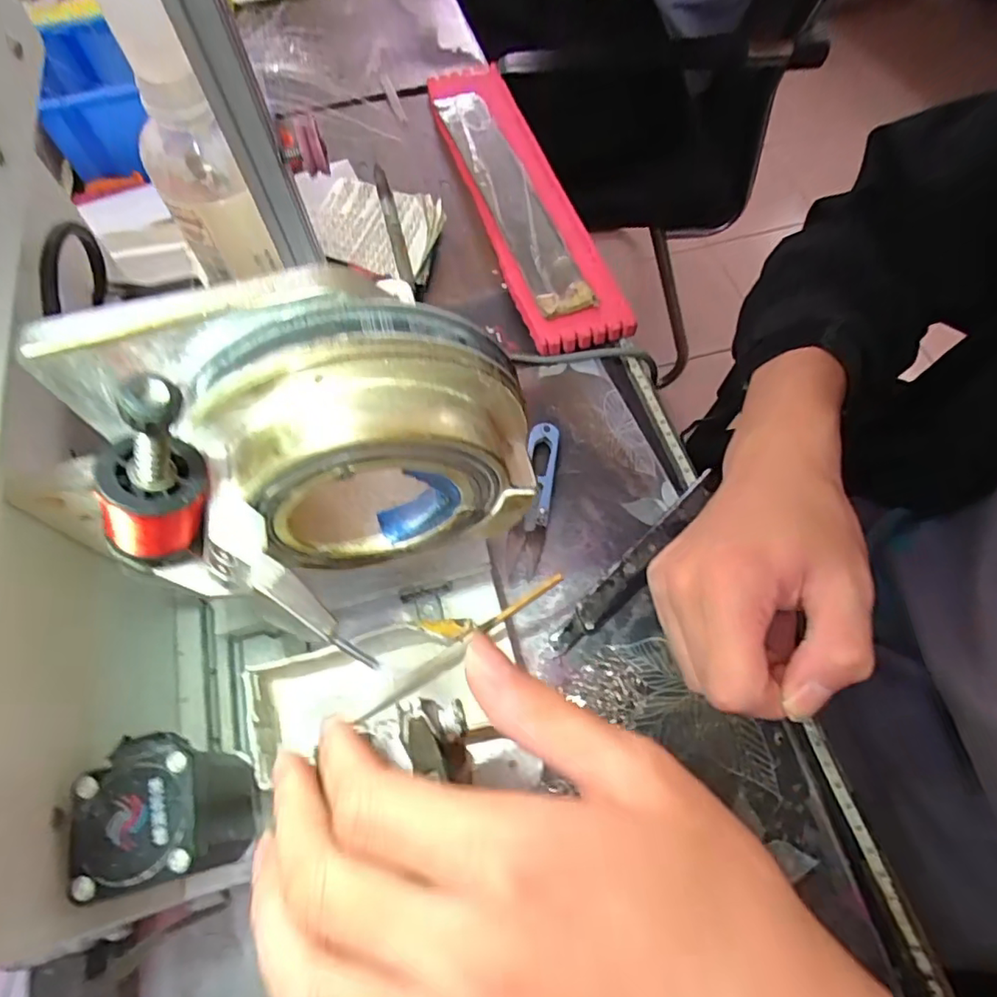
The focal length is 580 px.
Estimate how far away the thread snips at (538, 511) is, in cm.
37.3
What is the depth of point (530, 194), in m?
0.47
